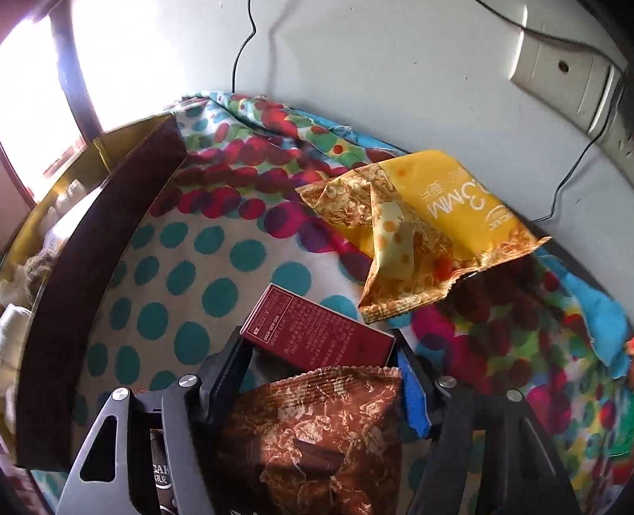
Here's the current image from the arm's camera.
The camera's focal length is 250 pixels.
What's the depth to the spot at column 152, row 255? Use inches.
about 6.2in
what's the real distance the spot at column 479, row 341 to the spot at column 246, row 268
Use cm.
about 15.1cm
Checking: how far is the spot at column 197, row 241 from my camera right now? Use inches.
about 6.4in
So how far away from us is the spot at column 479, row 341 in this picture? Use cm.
about 12.0cm
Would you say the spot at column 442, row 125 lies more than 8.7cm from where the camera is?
yes
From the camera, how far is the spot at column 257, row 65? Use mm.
about 259mm
